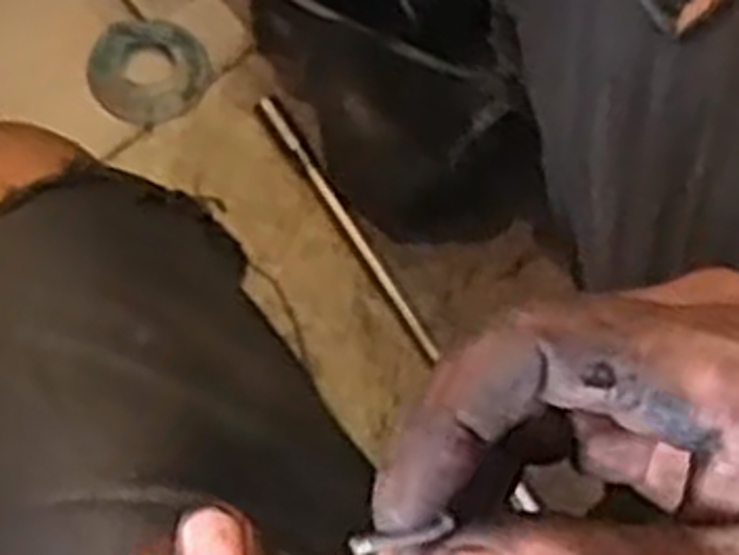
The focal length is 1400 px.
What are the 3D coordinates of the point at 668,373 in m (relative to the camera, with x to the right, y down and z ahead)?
(0.054, 0.017, 0.262)

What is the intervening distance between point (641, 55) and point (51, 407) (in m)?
0.25

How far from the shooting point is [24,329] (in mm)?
502

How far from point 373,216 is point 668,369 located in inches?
21.95

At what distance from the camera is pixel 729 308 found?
0.28 meters

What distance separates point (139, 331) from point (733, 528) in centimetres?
27.9

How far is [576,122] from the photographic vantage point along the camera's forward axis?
0.54 metres

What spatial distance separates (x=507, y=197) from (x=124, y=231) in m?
0.28

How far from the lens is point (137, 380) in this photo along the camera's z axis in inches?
19.47

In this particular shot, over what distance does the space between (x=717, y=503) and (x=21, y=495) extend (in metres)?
0.28

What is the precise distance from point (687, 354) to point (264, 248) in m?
0.57

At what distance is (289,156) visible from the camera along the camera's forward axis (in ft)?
2.72

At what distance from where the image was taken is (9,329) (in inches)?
19.80

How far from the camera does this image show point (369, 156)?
750 millimetres

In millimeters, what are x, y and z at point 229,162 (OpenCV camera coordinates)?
(-84, -68, 828)

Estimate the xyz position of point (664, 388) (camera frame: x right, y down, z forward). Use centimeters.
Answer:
(5.3, 2.0, 26.2)

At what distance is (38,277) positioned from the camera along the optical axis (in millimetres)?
511

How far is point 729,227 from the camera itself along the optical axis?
508 millimetres
